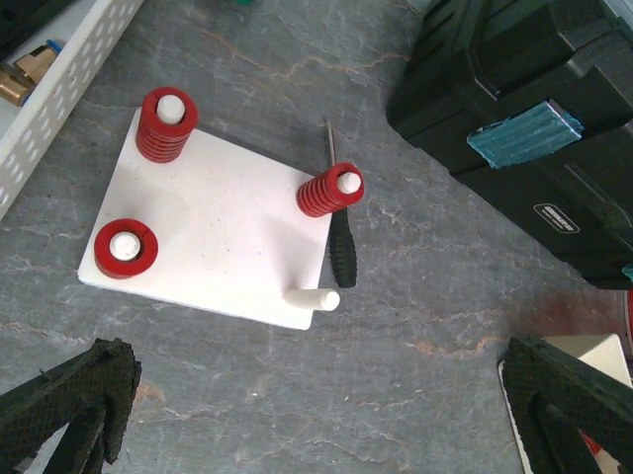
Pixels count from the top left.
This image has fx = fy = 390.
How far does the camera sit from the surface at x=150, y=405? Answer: 249 millimetres.
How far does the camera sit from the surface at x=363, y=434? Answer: 318 millimetres.
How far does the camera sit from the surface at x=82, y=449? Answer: 73 millimetres.
